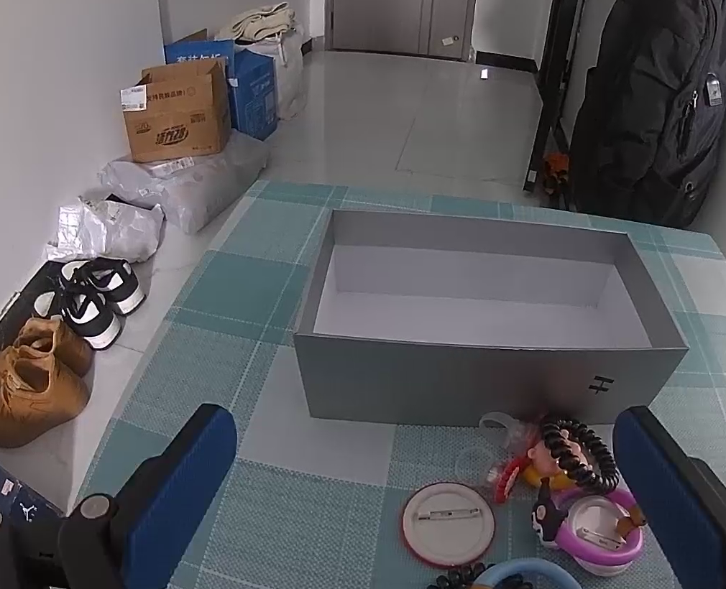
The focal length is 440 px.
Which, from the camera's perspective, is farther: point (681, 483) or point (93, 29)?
point (93, 29)

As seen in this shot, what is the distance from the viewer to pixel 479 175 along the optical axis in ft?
4.132

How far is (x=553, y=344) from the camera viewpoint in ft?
0.820

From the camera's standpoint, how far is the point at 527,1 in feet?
6.225

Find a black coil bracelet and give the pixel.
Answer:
[580,447]

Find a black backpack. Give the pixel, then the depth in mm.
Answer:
[660,83], 391 mm

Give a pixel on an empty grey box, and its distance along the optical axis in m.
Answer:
(486, 299), 0.277 m

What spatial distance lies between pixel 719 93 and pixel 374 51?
7.644 ft

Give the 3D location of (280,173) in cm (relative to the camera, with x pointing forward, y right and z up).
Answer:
(125.6, -24.7, 35.2)

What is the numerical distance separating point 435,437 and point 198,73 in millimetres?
1093

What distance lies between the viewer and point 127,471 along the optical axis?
192 mm

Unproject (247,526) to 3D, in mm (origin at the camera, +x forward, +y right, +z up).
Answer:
(177, -55, -104)

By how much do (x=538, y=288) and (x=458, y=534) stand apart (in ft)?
0.536

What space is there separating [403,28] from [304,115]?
111.6cm

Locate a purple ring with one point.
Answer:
[603, 533]

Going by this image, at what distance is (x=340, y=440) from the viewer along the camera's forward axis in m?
0.212

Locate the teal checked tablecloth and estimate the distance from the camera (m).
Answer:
(251, 299), 0.283 m

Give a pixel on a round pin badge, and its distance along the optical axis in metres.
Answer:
(448, 519), 0.177 metres

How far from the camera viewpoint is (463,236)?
0.826 feet

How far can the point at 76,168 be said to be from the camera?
91.2 cm

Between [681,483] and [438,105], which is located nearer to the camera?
[681,483]

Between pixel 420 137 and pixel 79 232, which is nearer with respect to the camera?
pixel 79 232

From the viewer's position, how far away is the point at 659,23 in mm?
356
